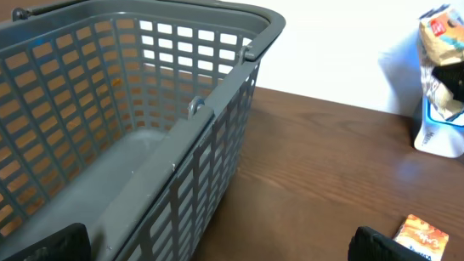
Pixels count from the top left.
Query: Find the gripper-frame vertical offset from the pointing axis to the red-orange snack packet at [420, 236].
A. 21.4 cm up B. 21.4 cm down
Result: B. 21.4 cm down
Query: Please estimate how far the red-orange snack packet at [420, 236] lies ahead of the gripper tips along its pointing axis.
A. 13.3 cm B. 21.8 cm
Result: B. 21.8 cm
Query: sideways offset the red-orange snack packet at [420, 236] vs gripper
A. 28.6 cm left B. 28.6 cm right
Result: B. 28.6 cm right
